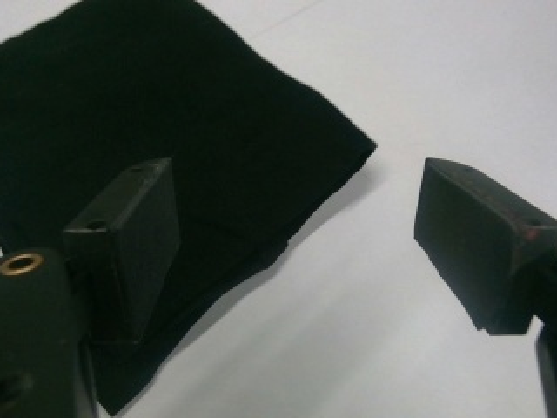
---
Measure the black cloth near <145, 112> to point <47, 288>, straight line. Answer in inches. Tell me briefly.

Looks like 5.7 inches.

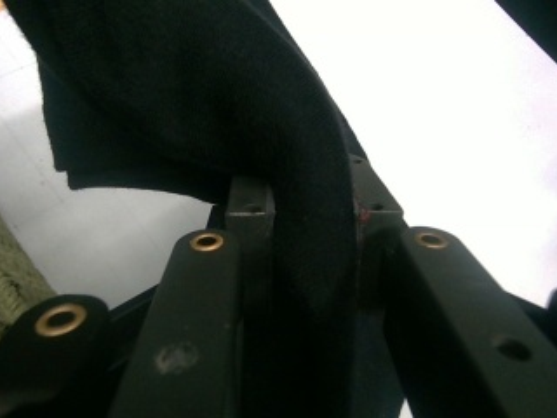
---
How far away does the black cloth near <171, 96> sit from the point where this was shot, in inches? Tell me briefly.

3.8 inches.

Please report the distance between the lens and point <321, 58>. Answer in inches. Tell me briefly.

13.3 inches, roughly.

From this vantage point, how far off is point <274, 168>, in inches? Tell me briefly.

Somewhere near 3.7 inches.

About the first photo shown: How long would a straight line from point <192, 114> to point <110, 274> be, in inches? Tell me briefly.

Roughly 5.3 inches in a straight line.

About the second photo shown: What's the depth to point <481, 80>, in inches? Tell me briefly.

Roughly 15.0 inches.

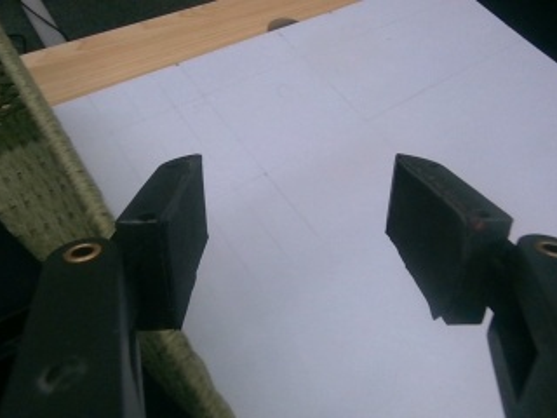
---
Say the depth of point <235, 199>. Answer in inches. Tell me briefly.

Around 11.9 inches.

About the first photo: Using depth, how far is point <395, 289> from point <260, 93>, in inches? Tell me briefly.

Best guess: 4.7 inches.

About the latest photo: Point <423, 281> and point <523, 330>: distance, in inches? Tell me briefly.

Roughly 1.1 inches in a straight line.

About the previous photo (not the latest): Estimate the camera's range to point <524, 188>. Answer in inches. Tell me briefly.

Roughly 13.7 inches from the viewpoint.

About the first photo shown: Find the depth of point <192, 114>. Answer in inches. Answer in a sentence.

It's 7.6 inches away.

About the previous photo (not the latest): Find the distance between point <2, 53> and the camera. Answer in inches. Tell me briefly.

Depth: 10.5 inches.

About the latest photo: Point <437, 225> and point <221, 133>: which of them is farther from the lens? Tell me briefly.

Point <221, 133>, I'd say.

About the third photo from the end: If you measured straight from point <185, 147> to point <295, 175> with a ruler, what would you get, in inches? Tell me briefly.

Somewhere around 2.2 inches.

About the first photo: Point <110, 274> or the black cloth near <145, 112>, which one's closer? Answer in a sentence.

It looks like point <110, 274> is nearer.

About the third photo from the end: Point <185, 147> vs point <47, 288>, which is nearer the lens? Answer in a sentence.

The closer one is point <47, 288>.

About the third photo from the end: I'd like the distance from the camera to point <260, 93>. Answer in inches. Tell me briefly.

7.8 inches or so.

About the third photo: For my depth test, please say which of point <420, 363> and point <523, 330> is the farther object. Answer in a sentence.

Point <420, 363> is farther.

